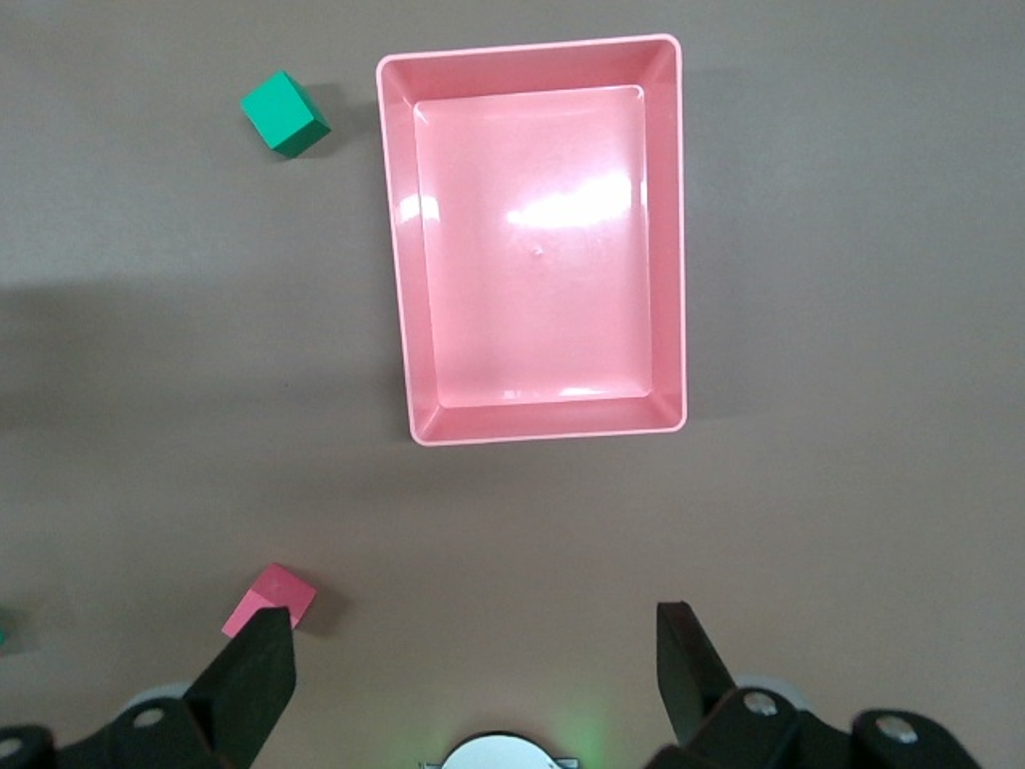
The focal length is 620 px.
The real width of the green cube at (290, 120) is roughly 0.054 m.
